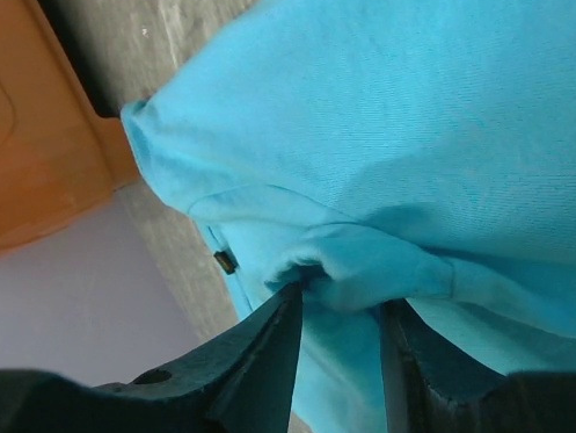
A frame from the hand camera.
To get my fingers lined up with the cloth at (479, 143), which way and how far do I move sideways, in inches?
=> right by 1.3 inches
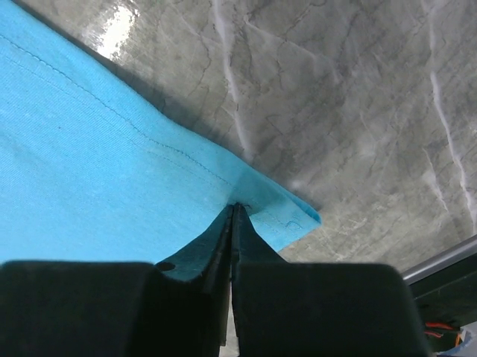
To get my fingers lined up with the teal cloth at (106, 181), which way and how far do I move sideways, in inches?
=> left by 2.3 inches
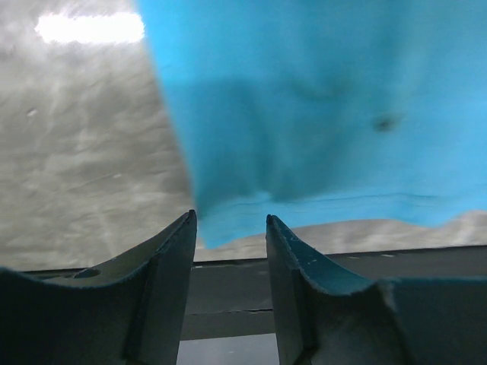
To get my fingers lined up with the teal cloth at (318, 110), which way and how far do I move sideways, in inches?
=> right by 1.5 inches
